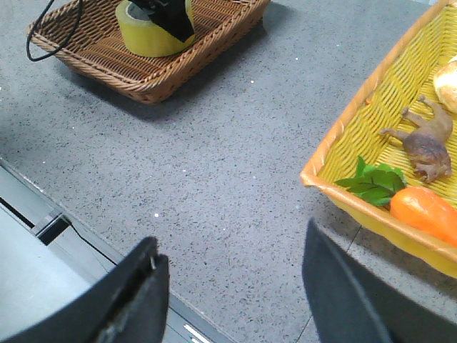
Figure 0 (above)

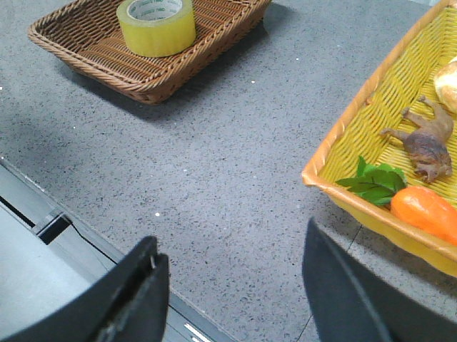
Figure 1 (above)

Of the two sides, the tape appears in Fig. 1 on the left.
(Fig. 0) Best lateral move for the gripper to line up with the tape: left.
